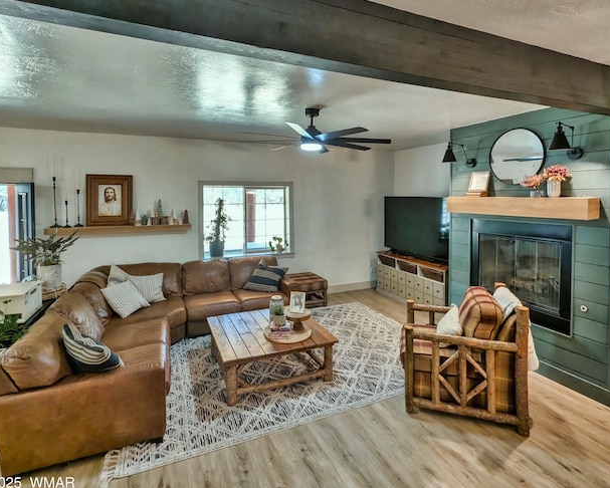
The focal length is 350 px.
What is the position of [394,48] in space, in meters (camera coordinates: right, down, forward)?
(0.42, -0.91, 1.65)

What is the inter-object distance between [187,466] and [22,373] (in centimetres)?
118

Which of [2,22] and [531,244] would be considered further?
[531,244]

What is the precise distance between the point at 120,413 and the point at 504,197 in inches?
158

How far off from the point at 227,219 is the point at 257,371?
2805mm

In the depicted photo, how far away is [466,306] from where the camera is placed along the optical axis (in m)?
2.82

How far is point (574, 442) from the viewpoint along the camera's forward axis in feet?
8.16

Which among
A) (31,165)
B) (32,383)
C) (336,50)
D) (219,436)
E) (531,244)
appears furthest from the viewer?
(31,165)

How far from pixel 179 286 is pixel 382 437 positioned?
3321 mm

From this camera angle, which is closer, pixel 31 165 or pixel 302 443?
pixel 302 443

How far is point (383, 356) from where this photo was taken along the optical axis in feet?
12.4

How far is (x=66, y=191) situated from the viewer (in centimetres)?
456

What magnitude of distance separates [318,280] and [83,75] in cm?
383

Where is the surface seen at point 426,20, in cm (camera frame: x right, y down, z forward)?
(59, -109, 173)

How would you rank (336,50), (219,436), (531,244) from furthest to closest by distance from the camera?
(531,244) → (219,436) → (336,50)

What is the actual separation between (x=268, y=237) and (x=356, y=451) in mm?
4017

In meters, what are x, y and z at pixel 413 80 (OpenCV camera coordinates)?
(0.55, -0.82, 1.78)

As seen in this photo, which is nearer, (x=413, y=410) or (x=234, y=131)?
(x=413, y=410)

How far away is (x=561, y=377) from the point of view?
3320mm

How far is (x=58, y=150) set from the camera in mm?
4468

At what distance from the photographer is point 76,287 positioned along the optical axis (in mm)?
3661

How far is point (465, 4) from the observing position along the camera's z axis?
1636 millimetres

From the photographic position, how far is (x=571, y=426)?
8.76 feet
